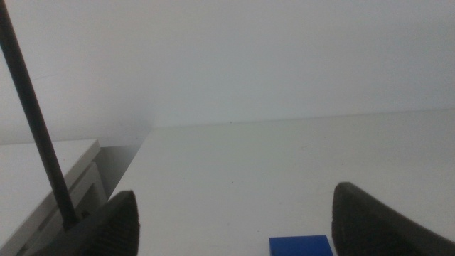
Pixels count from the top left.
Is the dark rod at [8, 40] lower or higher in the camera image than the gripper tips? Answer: The dark rod at [8, 40] is higher in the camera image.
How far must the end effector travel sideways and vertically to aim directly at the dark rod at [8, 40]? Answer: Correction is 245 mm left and 30 mm up.
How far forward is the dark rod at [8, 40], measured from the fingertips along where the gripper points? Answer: Approximately 271 mm.
